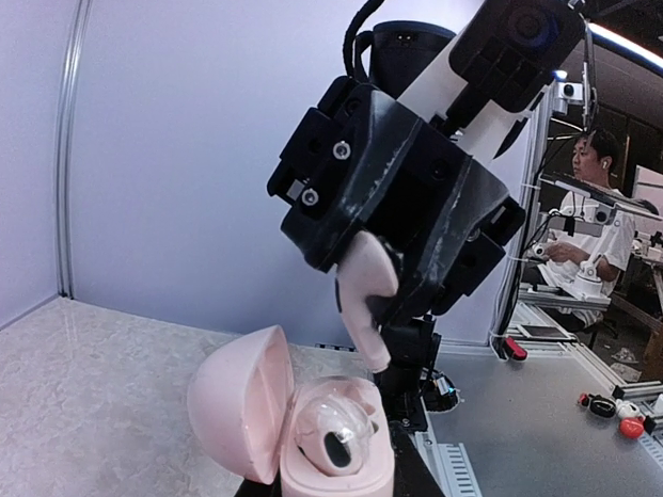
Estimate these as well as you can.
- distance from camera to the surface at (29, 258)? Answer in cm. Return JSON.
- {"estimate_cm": 64.6}
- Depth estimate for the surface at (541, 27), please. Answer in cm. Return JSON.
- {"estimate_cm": 9.8}
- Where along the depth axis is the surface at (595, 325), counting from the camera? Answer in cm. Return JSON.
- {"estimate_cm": 136.1}
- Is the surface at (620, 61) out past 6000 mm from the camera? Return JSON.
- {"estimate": false}
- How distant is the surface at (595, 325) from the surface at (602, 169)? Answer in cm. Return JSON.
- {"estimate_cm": 71.6}
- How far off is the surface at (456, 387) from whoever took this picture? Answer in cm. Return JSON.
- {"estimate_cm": 60.4}
